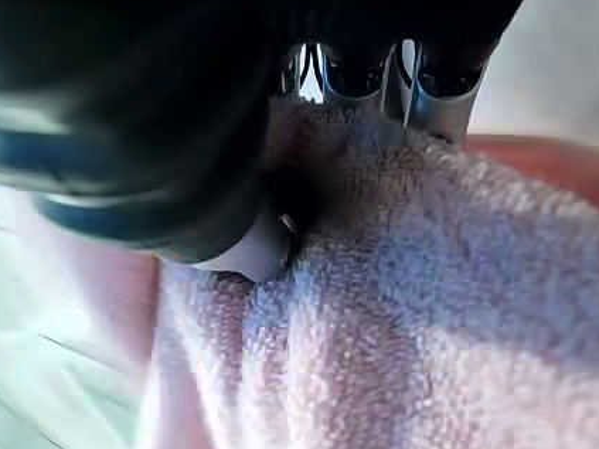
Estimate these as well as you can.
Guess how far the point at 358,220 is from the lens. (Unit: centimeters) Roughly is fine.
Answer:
Roughly 9 cm from the viewpoint.
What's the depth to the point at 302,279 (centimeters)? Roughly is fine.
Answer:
It's about 9 cm away.
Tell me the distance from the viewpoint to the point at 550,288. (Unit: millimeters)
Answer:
83 mm from the camera.
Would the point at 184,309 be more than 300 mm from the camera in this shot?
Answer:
No.
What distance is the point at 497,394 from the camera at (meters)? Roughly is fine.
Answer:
Roughly 0.08 m.
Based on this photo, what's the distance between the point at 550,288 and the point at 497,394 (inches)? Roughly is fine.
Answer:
Just about 1 in.
